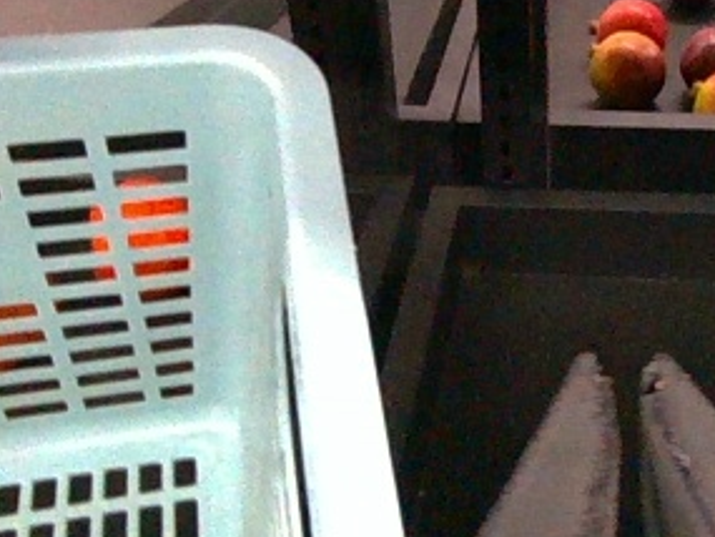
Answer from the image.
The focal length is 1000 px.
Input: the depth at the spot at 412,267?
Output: 0.788 m
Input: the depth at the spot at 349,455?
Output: 0.235 m
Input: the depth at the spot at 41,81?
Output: 0.320 m
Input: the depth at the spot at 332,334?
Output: 0.258 m
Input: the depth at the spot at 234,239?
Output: 0.366 m
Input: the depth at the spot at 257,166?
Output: 0.340 m
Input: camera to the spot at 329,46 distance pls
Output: 0.770 m
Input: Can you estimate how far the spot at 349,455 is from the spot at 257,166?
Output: 0.133 m
